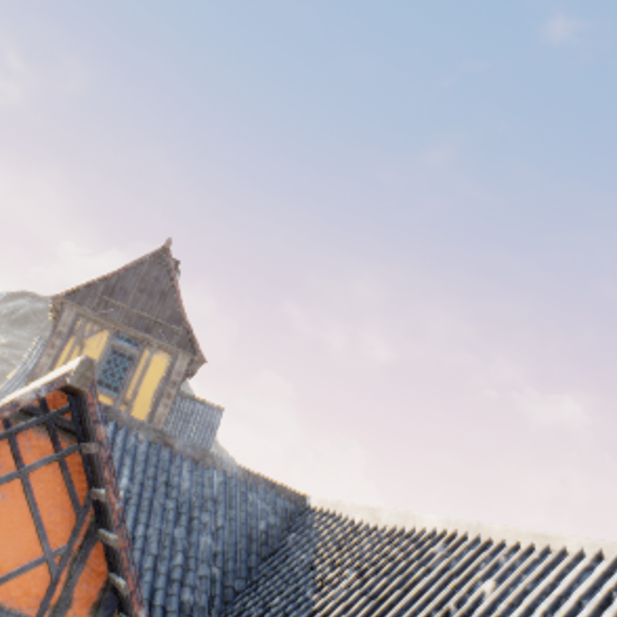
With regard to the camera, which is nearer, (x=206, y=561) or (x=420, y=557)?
(x=420, y=557)

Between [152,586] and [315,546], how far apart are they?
7.43 ft

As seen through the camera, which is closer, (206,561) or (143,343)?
(206,561)

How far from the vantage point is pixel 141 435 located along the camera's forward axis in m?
10.2

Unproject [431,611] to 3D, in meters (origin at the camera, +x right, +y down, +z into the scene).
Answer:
(1.08, 2.77, 7.09)

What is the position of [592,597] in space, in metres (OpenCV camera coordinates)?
(2.24, 2.26, 6.28)

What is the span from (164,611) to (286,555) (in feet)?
6.42

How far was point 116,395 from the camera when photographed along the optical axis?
64.9ft

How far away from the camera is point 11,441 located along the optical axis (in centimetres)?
699

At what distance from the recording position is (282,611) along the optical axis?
839 centimetres

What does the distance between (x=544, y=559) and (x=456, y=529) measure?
53.5 inches

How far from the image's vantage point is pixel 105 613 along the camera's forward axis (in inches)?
285

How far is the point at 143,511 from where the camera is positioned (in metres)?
9.30

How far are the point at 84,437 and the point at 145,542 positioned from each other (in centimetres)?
235

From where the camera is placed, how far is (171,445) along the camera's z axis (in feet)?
34.1

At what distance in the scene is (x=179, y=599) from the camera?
28.7 feet

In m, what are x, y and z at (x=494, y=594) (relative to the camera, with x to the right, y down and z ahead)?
(1.60, 2.50, 6.84)

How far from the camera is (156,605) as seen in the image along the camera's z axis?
334 inches

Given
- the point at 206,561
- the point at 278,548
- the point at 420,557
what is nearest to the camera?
the point at 420,557

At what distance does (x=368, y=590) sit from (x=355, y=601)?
187 millimetres

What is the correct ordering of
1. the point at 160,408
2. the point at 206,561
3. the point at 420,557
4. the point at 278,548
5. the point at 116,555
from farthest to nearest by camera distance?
the point at 160,408
the point at 278,548
the point at 206,561
the point at 420,557
the point at 116,555

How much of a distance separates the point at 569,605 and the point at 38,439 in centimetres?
514
